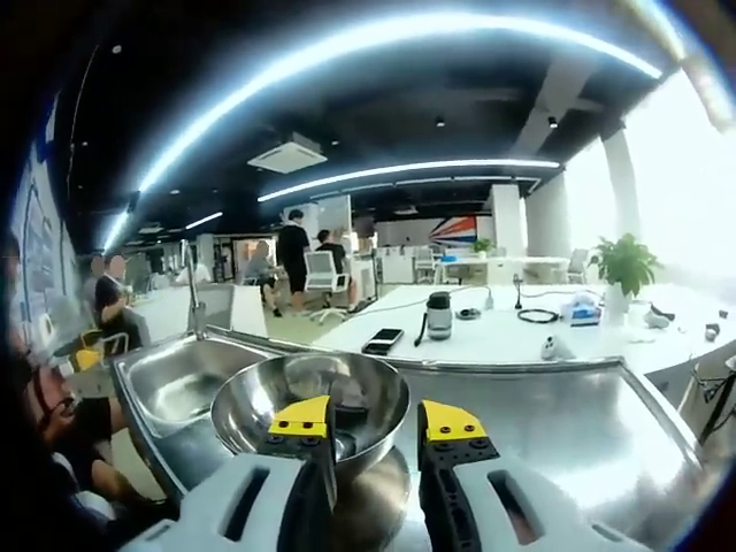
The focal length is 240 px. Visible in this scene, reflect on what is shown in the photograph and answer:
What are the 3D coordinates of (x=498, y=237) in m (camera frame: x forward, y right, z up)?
(4.474, 2.381, 0.924)

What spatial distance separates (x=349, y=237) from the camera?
4.38 metres

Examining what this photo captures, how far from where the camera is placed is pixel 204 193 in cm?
385.9

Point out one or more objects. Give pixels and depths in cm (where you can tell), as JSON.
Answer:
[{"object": "phone", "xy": [382, 340], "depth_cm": 67.0}, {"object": "potted plant", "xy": [625, 267]}, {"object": "steel bowl", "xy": [309, 392]}, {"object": "steel counter", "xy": [552, 426], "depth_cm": 21.5}, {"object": "sink", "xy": [184, 385], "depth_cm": 48.4}, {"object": "dark jug", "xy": [437, 315], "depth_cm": 66.7}]

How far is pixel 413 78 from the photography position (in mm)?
1828

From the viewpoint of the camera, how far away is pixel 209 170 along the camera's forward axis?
3.08 m

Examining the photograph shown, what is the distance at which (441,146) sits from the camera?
11.292 ft

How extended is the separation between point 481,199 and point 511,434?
5368mm

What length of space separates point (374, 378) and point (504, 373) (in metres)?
0.26

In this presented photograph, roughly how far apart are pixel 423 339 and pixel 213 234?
19.781 ft

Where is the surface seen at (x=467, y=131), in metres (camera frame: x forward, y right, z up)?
(2.909, 1.268, 2.225)

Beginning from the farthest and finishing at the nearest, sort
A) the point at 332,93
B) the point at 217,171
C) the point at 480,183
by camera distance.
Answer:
the point at 480,183 → the point at 217,171 → the point at 332,93

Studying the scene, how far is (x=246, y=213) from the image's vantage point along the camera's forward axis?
485.6cm

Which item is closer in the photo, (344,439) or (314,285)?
(344,439)

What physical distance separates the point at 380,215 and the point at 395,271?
1241 mm

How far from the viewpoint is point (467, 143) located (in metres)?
3.27

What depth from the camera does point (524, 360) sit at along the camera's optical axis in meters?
0.48

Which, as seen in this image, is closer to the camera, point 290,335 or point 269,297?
point 290,335
